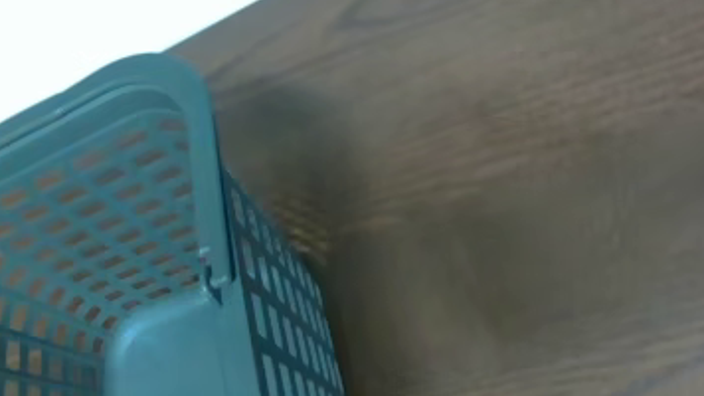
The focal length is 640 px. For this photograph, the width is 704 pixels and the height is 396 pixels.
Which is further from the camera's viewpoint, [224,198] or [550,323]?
[550,323]

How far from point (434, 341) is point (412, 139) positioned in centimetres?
19.1

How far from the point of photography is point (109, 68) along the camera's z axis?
0.38 meters

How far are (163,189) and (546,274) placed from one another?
30.4 centimetres

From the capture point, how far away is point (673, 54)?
565mm

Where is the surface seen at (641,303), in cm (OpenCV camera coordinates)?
(20.9, 7.8, 49.6)

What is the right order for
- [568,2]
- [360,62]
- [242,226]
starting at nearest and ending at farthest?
[242,226]
[568,2]
[360,62]

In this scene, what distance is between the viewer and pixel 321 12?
0.72m

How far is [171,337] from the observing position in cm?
59.0

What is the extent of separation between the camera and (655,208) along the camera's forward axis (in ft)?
1.70

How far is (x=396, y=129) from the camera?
62.4 centimetres

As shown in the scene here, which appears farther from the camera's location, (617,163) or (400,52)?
(400,52)

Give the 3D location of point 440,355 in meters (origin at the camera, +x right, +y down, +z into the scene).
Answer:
(0.069, 0.126, 0.526)

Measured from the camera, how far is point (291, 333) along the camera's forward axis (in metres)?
0.40

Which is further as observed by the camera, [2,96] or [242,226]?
[2,96]

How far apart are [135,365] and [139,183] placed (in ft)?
0.75

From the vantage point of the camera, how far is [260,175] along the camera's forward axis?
658 mm

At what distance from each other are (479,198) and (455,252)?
5.1cm

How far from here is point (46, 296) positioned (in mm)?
525

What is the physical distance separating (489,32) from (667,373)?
0.34 m

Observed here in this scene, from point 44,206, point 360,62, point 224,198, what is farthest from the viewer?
point 360,62

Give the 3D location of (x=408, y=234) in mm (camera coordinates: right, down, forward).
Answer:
(48, 32, 577)

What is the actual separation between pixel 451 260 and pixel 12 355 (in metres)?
0.38
